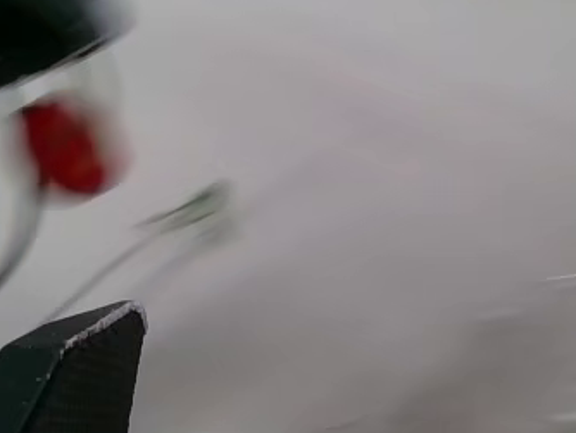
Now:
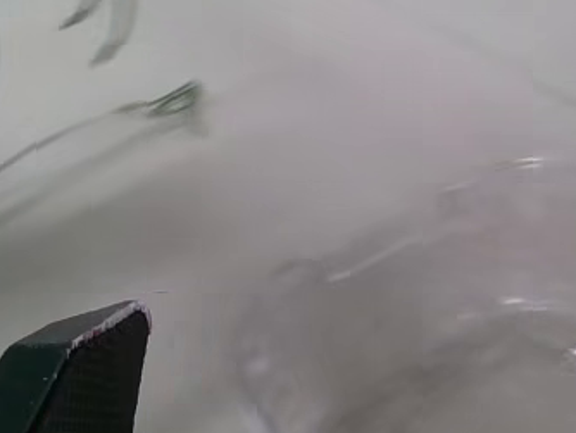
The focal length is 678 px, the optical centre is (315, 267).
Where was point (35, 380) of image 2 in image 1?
on the gripper
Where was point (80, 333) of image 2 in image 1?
on the gripper
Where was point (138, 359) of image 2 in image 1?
on the gripper
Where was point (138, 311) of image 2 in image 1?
on the gripper
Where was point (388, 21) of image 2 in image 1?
[410, 87]
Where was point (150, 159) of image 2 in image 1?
[182, 276]
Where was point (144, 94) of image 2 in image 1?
[170, 203]
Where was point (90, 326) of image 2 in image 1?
on the gripper
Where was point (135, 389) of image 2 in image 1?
on the gripper
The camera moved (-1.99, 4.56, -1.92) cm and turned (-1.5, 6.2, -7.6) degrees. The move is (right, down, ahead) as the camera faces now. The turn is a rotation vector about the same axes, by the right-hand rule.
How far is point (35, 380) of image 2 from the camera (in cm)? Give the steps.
Same point in image 1: it moves with the camera, so can't triangulate
Depth ≈ 6.8 cm
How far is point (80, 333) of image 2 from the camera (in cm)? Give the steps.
Same point in image 1: it moves with the camera, so can't triangulate
Depth ≈ 7.8 cm
